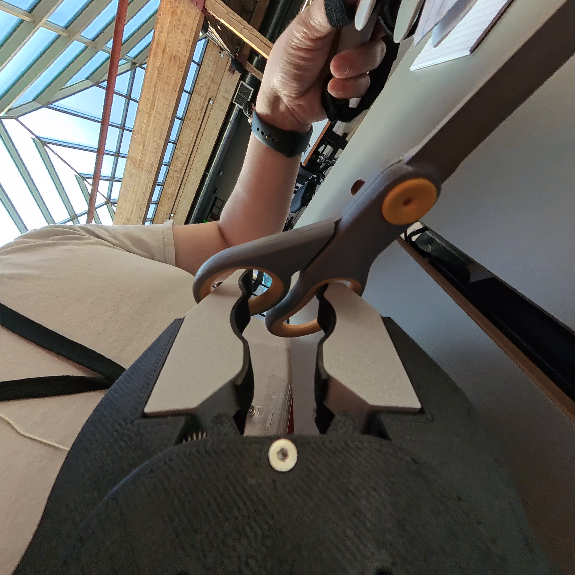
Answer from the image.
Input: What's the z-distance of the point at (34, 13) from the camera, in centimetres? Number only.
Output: 374.5
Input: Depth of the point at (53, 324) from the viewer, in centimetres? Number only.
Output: 22.8
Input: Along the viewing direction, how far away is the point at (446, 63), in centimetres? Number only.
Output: 24.6
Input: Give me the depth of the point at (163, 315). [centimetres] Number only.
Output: 26.9
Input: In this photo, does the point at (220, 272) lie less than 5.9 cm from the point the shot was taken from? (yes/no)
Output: No.
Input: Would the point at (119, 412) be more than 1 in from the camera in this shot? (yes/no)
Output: Yes.
